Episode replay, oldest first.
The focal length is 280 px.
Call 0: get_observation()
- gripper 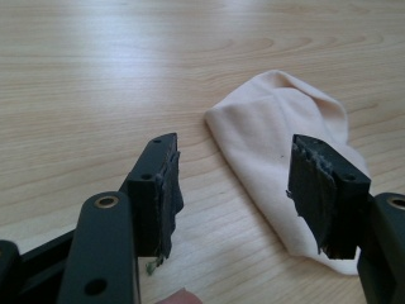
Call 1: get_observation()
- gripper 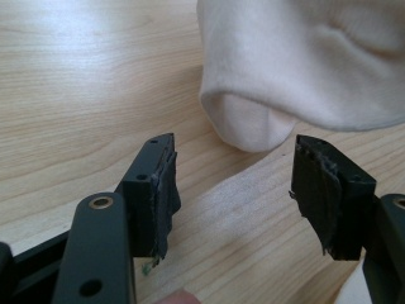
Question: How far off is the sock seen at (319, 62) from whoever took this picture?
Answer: The camera sees the sock seen at (319, 62) at a depth of 0.072 m.

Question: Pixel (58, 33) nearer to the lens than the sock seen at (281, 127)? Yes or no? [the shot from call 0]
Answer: No.

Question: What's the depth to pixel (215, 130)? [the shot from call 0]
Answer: The camera sees pixel (215, 130) at a depth of 0.156 m.

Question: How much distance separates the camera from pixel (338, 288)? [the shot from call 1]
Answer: The camera sees pixel (338, 288) at a depth of 0.118 m.

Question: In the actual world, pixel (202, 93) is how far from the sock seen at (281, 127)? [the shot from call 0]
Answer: The distance separating pixel (202, 93) and the sock seen at (281, 127) is roughly 0.059 m.

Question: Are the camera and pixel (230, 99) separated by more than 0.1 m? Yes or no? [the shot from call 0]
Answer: Yes.

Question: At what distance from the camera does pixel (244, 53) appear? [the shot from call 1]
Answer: From the look of it, pixel (244, 53) is 0.073 m from the camera.

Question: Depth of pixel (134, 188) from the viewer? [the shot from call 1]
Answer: Looking through the camera, pixel (134, 188) is about 0.064 m away.

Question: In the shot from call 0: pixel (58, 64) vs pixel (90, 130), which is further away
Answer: Between pixel (58, 64) and pixel (90, 130), the more distant from the lens is pixel (58, 64).

